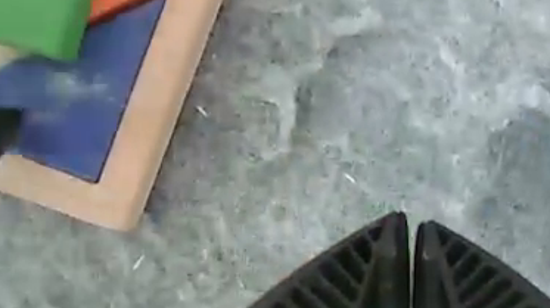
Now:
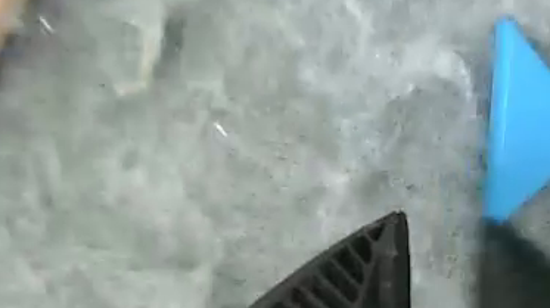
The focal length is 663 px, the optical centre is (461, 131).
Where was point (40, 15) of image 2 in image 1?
[196, 104]
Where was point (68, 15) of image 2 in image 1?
[218, 100]
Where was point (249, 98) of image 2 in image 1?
[371, 148]
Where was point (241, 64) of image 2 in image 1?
[360, 120]
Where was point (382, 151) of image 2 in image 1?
[489, 178]
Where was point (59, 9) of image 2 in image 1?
[211, 97]
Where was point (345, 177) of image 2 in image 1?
[460, 205]
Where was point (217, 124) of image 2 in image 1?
[346, 174]
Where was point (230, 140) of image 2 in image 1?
[359, 186]
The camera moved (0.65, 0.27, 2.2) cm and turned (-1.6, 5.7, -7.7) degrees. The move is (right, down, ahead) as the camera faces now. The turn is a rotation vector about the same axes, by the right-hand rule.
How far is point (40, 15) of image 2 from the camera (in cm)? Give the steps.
Match in image 1: (196, 104)
Lens distortion: small
Without the rotation = (196, 104) rotated by (1.6, -5.7, 7.7) degrees = (123, 42)
Shift in x = 123 - 40 = 83 px
Pixels from centre = 123 - 461 = -338 px
Depth = (focal length * move right - pixels from centre * move ahead) / shift = (663 * 0.65 - (-338) * 2.2) / 83 = (430.95 - (-743.6)) / 83 = 1174.55 / 83 = 14.2 cm
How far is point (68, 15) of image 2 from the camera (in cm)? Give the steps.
Match in image 1: (218, 100)
Lens distortion: small
Without the rotation = (218, 100) rotated by (1.6, -5.7, 7.7) degrees = (148, 41)
Shift in x = 148 - 68 = 80 px
Pixels from centre = 148 - 461 = -313 px
Depth = (focal length * move right - pixels from centre * move ahead) / shift = (663 * 0.65 - (-313) * 2.2) / 80 = (430.95 - (-688.6)) / 80 = 1119.55 / 80 = 14.0 cm
